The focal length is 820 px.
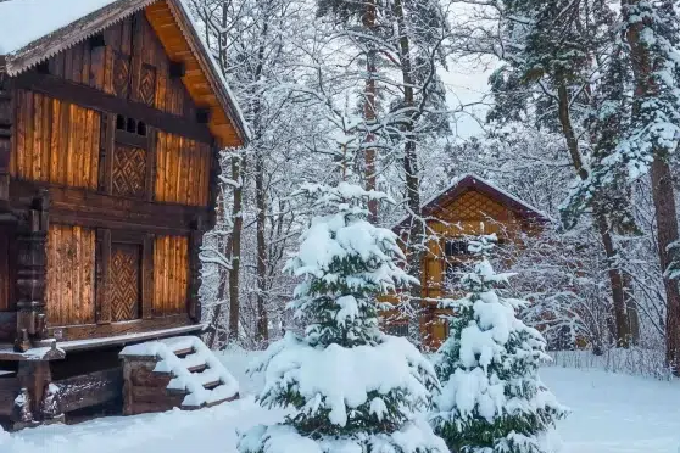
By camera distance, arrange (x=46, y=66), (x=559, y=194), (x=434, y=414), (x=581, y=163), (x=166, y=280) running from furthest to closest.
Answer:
(x=559, y=194) > (x=581, y=163) > (x=166, y=280) > (x=46, y=66) > (x=434, y=414)

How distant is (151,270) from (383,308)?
9.51 metres

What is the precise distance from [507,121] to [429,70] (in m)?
8.89

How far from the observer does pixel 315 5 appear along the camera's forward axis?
25631 mm

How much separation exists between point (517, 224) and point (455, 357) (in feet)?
56.3

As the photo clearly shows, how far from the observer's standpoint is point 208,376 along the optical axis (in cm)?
1483

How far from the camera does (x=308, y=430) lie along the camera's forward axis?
6931 millimetres

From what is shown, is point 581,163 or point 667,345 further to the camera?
point 581,163

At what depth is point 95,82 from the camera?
45.3ft

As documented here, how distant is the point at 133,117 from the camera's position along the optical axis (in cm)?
1497

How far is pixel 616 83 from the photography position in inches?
712

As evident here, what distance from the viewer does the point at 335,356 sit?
22.8 feet

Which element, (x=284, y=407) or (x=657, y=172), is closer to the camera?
(x=284, y=407)

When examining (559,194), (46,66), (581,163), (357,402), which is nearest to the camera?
(357,402)

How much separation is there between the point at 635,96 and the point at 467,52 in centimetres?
538

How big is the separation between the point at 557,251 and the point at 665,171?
5.31 metres

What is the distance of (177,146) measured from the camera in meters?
16.5

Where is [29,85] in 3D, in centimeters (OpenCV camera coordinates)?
(-477, -217, 1222)

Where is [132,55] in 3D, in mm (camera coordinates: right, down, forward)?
(-3880, -3194, 14956)

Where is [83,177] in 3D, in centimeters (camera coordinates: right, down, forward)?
(-434, -83, 1348)

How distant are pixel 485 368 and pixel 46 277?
7.33m

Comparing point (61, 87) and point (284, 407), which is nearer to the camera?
point (284, 407)

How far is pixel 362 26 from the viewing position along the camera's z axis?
2343 centimetres
